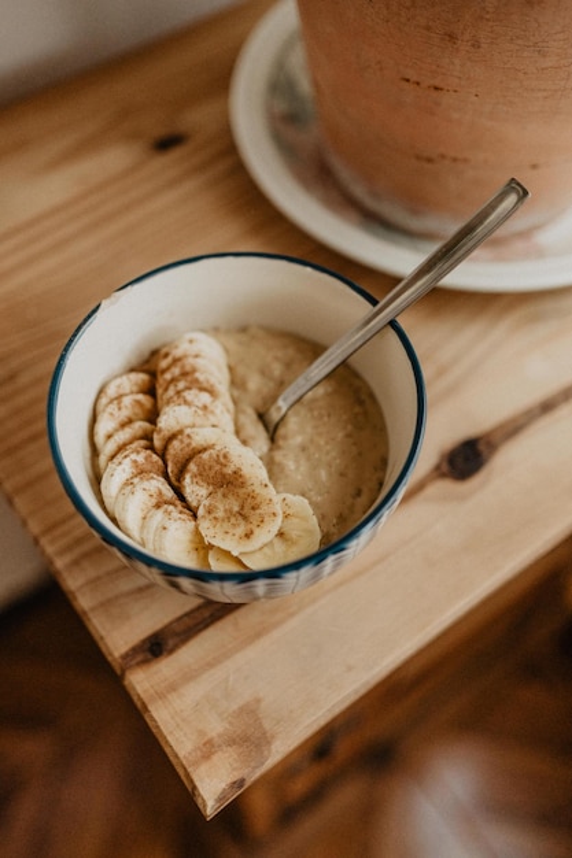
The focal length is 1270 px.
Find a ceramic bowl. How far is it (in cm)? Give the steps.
Location: (229, 309)
Opposite edges: (51, 388), (424, 394)
Size in the image = √((424 − 51)² + (394 − 388)²) = 373 px
Physical size ≈ 14.6 cm
Depth = focal length × physical size / size in the image = 1270 × 14.6 / 373 = 49.7 cm
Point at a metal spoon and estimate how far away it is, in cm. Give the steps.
Location: (403, 296)
Opposite edges: (264, 422), (521, 187)
Size in the image = √((521 − 264)² + (422 − 187)²) = 348 px
Physical size ≈ 13.0 cm
Depth = focal length × physical size / size in the image = 1270 × 13.0 / 348 = 47.4 cm
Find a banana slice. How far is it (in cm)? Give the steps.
Location: (222, 473)
Opposite edges: (180, 483), (261, 463)
Size in the image = √((261 − 180)² + (483 − 463)²) = 83 px
Physical size ≈ 3.0 cm
Depth = focal length × physical size / size in the image = 1270 × 3.0 / 83 = 45.9 cm
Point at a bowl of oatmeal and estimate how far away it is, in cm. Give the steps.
Location: (213, 437)
Opposite edges: (48, 405), (419, 446)
Size in the image = √((419 − 48)² + (446 − 405)²) = 373 px
Physical size ≈ 14.2 cm
Depth = focal length × physical size / size in the image = 1270 × 14.2 / 373 = 48.3 cm
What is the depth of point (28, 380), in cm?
53.6
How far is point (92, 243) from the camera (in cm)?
58.0
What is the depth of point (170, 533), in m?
0.447
